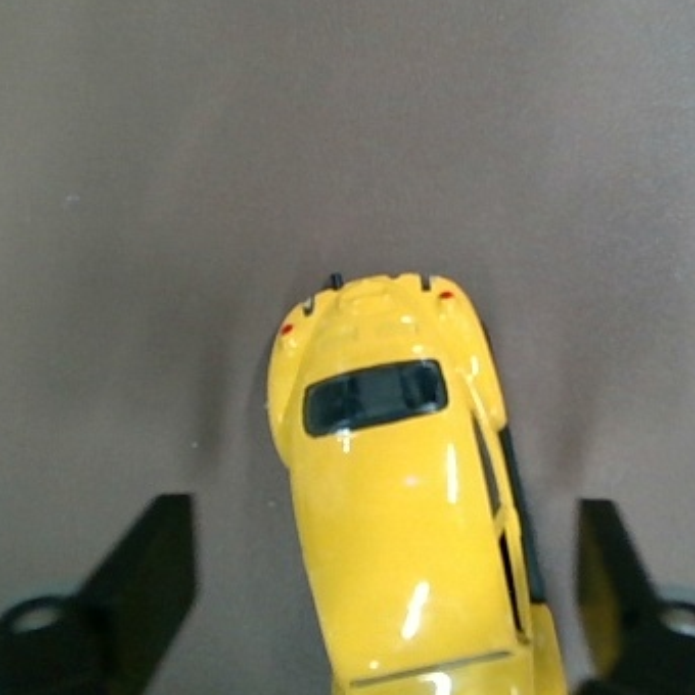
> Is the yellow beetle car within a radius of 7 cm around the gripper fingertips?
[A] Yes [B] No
A
